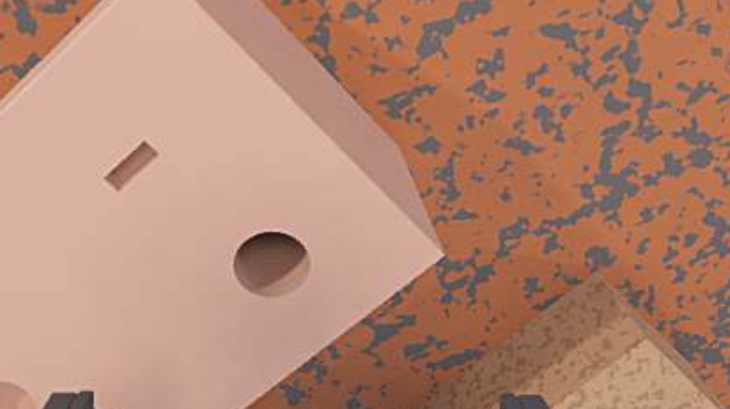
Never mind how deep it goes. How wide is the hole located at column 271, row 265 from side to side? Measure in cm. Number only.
1.6
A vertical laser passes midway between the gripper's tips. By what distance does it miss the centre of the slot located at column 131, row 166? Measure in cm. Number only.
3.6
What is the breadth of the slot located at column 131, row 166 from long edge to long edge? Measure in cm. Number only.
0.4
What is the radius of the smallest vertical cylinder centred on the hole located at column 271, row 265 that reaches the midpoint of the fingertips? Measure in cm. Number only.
0.3
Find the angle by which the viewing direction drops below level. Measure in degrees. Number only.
61
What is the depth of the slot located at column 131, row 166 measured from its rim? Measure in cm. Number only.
0.5
